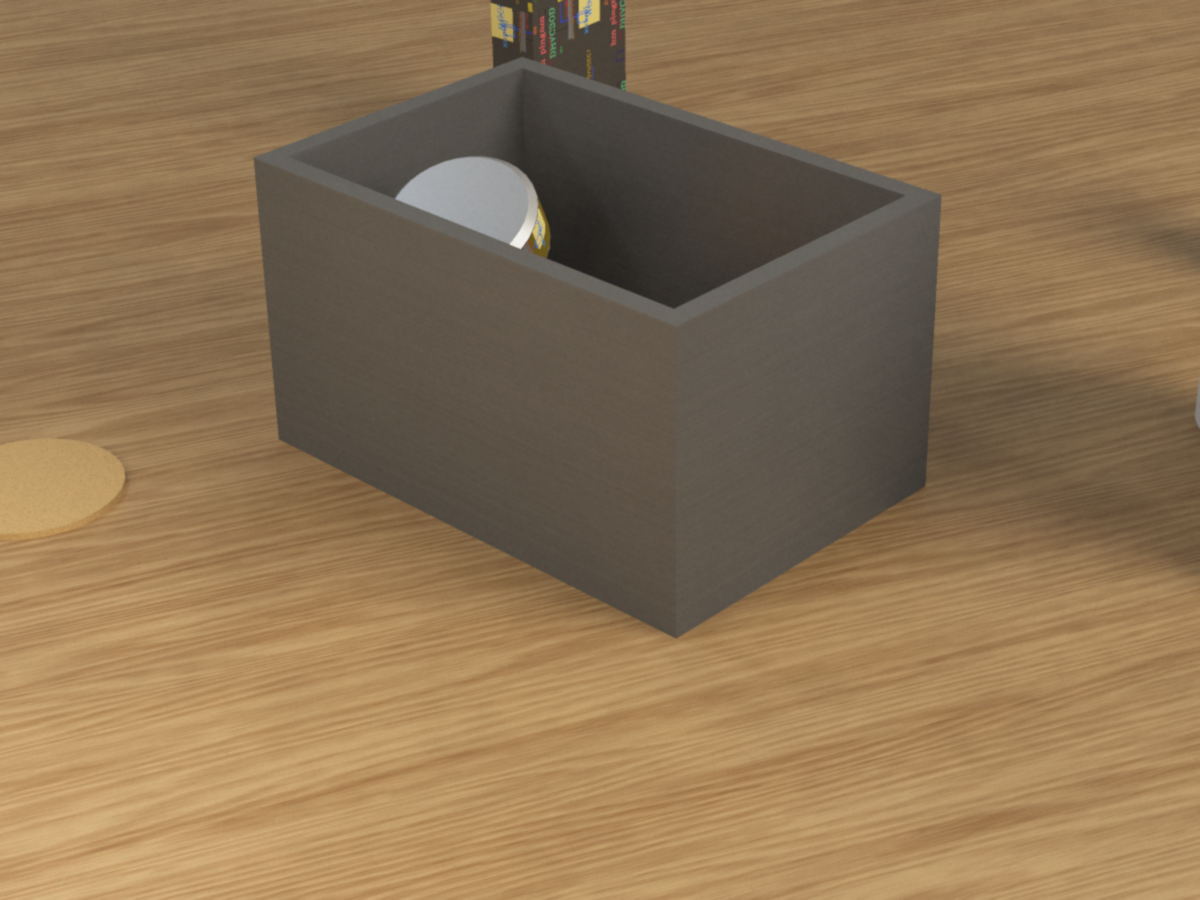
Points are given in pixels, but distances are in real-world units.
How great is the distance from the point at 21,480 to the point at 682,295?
37.8 centimetres

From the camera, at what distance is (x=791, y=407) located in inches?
48.25

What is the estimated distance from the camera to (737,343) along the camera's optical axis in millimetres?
1175

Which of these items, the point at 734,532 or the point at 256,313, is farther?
the point at 256,313

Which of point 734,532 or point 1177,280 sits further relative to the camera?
point 1177,280

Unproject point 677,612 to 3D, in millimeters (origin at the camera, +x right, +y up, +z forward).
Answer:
(38, -79, 1212)

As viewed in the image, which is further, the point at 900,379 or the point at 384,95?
the point at 384,95

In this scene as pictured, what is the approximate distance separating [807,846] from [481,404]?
0.30 m

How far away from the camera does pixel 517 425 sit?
124.4cm

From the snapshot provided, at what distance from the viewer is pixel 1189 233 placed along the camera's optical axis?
1623 millimetres

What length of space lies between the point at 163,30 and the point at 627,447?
37.03 inches

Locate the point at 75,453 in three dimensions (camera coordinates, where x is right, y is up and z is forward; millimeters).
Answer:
(-290, -2, 1382)

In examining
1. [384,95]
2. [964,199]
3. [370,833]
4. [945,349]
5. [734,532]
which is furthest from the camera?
[384,95]

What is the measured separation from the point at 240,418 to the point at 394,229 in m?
0.22

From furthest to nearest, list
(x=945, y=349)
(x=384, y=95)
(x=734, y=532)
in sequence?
(x=384, y=95)
(x=945, y=349)
(x=734, y=532)

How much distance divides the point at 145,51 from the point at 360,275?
73.5 centimetres

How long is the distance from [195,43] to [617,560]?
889mm

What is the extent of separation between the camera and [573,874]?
41.83 inches

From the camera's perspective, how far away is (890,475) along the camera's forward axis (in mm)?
1314

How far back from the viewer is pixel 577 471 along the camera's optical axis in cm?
122.4

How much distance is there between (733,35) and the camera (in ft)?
6.44

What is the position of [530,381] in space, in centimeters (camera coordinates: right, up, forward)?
(-3.4, 3.4, 122.4)

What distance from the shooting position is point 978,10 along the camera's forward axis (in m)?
2.00
